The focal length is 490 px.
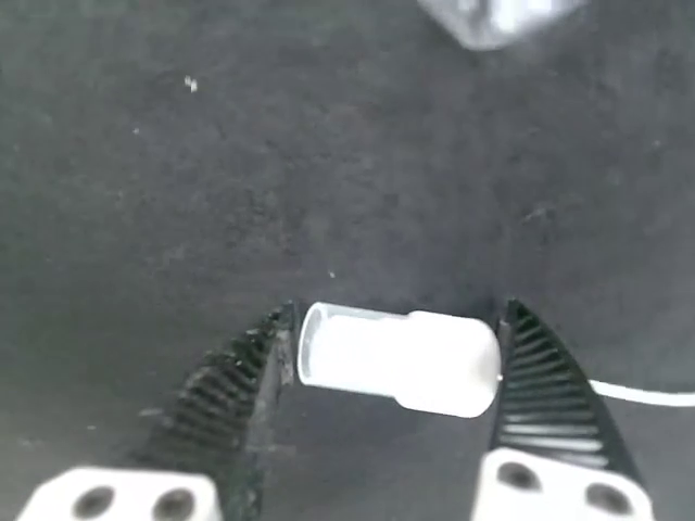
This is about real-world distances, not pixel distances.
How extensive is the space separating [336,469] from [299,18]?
0.421ft

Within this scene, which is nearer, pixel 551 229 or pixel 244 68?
pixel 244 68

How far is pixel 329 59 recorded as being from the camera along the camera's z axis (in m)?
0.09

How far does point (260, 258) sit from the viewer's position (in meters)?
0.11

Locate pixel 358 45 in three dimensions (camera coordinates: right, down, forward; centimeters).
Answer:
(0.3, -3.9, 9.1)

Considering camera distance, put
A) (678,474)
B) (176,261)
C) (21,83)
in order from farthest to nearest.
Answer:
(678,474)
(176,261)
(21,83)

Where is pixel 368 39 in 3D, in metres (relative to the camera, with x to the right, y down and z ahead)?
(0.005, -0.040, 0.091)

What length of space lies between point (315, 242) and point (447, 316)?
0.04 m

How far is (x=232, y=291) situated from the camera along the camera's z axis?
116 millimetres

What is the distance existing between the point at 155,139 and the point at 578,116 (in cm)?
8.7

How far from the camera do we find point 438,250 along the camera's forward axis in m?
0.12

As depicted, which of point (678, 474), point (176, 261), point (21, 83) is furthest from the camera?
point (678, 474)

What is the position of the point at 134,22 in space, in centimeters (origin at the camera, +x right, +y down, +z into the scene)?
(-3.6, -4.0, 8.5)

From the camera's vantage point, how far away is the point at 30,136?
0.09 meters

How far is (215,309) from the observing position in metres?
0.12

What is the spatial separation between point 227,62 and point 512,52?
54 millimetres

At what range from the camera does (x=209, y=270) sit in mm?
112

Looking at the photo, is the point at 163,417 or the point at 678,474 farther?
the point at 678,474

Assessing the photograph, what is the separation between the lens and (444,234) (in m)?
0.12

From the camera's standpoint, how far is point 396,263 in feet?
0.39

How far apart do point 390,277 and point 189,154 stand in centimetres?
5.4

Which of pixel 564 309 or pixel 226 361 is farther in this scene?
pixel 564 309

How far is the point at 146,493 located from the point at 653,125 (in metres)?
0.12
